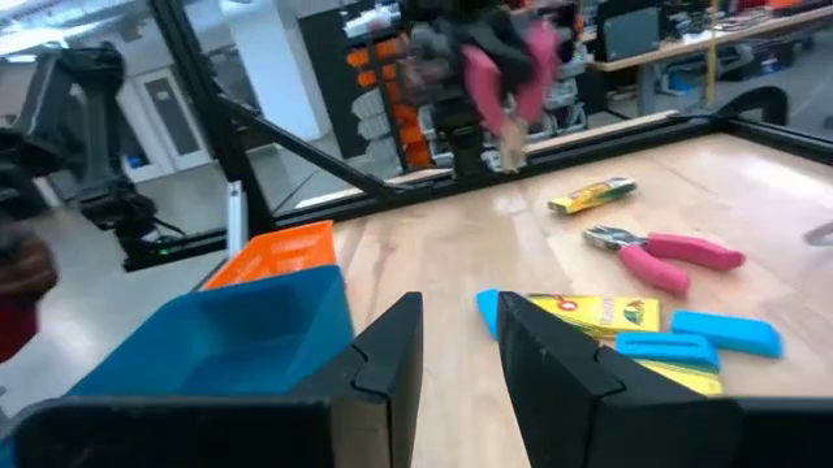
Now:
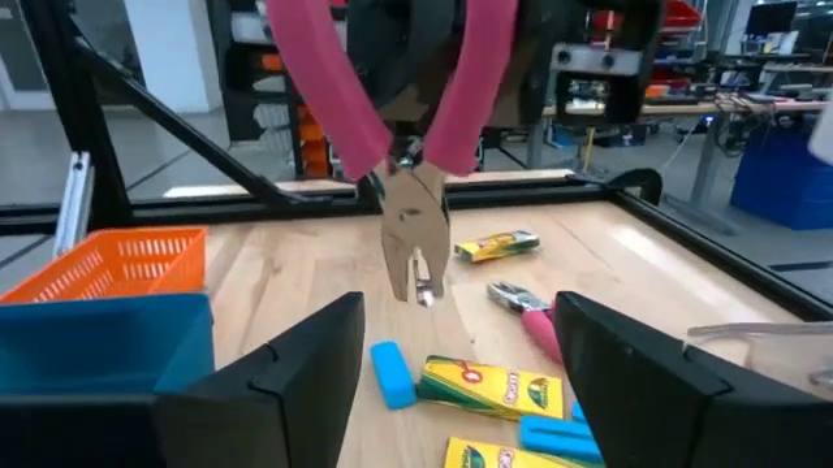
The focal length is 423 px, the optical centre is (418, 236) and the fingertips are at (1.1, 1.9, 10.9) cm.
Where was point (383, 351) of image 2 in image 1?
[485, 297]
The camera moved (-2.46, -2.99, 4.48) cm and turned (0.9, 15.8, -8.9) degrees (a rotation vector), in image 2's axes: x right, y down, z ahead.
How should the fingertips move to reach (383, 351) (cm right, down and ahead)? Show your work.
Match in image 1: (485, 297)
Lens distortion: small
Corrected for the turn = (485, 297) rotated by (-0.9, -15.8, 8.9) degrees = (357, 304)
Parallax in y = 304 - 351 = -47 px
Pixels from centre = 304 - 236 = 68 px
Depth = (focal length * move down - pixels from centre * move ahead) / parallax = (423 * (-2.99) - 68 * 4.48) / (-47) = (-1264.77 - 304.64) / (-47) = -1569.41 / (-47) = 33.4 cm
Right of the camera = (x - centre x) * depth / focal length = (383 - 418) * 33.4 / 423 = -2.8 cm
Down from the camera = (y - centre y) * depth / focal length = (351 - 236) * 33.4 / 423 = 9.1 cm
Offset = (right, down, depth) - fingertips = (-2.8, 9.1, 33.4) - (1.1, 1.9, 10.9) = (-3.9, 7.2, 22.5) cm
Between the fingers? no
